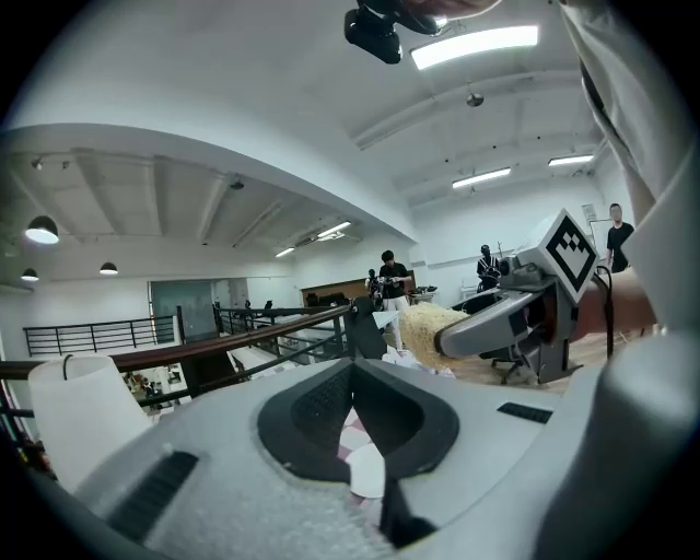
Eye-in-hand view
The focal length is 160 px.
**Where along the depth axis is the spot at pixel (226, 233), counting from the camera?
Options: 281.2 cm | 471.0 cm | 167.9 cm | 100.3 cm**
471.0 cm

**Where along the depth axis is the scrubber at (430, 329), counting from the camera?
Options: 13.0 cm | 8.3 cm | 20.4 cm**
13.0 cm

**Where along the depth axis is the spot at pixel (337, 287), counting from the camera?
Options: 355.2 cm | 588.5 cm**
588.5 cm

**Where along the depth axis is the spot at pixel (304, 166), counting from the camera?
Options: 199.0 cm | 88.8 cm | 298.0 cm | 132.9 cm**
132.9 cm

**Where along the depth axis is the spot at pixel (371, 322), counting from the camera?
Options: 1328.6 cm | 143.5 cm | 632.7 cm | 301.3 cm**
143.5 cm

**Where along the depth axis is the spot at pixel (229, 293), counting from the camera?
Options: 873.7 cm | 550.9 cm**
550.9 cm

